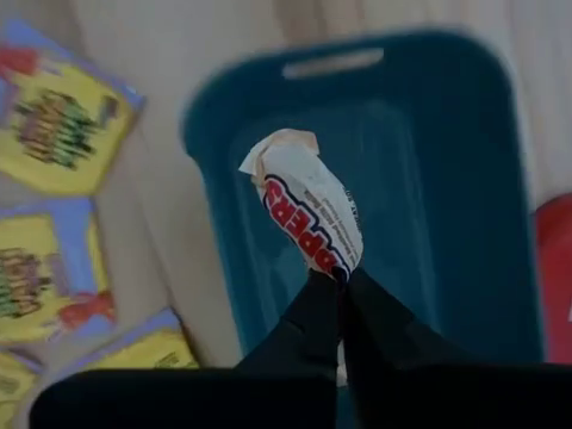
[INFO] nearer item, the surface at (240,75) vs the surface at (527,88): surface at (240,75)
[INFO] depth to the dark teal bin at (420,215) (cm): 24.5
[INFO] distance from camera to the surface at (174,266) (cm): 23.4
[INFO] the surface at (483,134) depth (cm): 18.4
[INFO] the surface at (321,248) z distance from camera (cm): 10.1
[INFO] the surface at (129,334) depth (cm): 23.1
